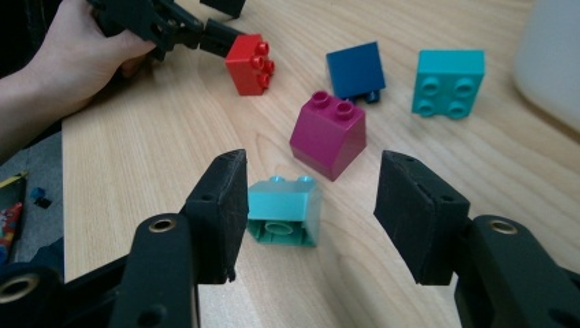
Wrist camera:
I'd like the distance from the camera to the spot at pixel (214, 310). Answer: 14.0cm
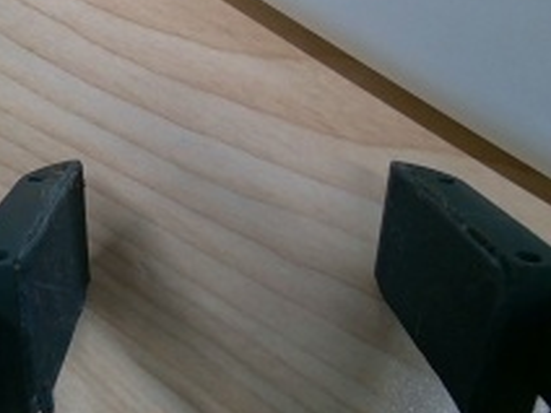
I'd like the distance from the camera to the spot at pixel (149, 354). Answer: 9.8cm
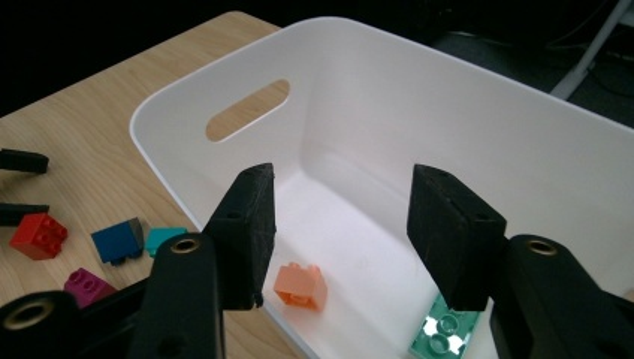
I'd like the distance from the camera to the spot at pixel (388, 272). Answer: 26.9cm
